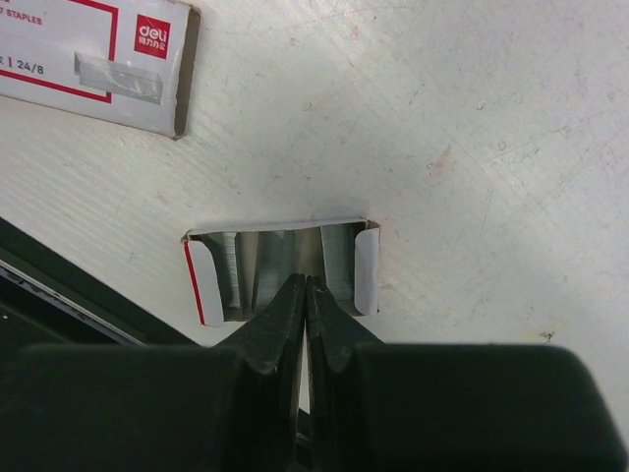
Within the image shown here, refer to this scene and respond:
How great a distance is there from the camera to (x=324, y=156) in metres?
0.14

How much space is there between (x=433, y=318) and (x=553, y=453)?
0.479 ft

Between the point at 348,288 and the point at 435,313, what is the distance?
0.04 m

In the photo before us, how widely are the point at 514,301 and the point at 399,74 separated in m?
0.11

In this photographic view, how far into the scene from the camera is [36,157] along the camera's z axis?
13.5cm

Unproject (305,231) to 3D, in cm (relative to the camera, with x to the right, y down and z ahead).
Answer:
(-0.3, -0.1, 14.6)

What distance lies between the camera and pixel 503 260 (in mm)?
159

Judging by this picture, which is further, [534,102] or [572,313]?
[572,313]

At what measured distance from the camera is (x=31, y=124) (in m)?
0.13

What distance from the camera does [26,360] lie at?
33 millimetres

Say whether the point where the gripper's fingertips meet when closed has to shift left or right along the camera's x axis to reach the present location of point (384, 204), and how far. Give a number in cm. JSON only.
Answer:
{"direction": "right", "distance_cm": 3.0}

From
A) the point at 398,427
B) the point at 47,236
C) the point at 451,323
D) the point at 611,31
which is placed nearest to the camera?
the point at 398,427

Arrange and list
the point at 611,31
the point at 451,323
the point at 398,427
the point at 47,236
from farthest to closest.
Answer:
the point at 451,323 → the point at 47,236 → the point at 611,31 → the point at 398,427

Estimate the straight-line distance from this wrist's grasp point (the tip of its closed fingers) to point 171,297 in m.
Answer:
0.06

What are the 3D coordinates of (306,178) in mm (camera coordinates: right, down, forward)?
(-2, -21, 142)

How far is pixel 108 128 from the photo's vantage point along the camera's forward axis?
0.13 meters

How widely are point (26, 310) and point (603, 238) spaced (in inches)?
9.64

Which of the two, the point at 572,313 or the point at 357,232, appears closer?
the point at 357,232

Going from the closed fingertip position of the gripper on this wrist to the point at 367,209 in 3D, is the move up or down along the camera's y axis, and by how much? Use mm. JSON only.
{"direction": "up", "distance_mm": 28}

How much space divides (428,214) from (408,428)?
0.418 feet

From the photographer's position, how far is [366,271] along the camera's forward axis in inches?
5.90

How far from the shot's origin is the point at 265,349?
77 millimetres

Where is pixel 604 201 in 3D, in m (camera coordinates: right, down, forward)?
(0.115, -0.013, 0.150)

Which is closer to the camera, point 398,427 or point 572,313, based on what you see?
point 398,427

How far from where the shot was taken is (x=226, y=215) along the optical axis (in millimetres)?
147

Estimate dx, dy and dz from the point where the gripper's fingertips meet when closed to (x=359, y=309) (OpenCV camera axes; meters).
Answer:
(0.022, 0.011, 0.007)

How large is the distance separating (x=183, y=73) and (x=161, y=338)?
0.11 metres
